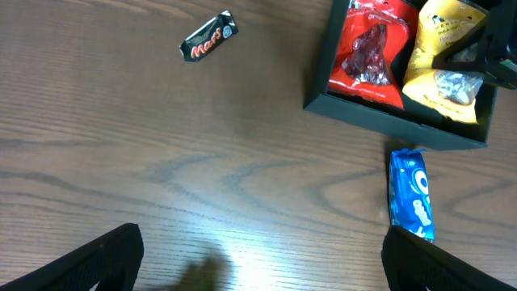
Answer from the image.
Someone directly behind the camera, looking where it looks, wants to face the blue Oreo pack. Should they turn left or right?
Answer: Right.
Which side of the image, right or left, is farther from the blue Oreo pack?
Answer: Left.
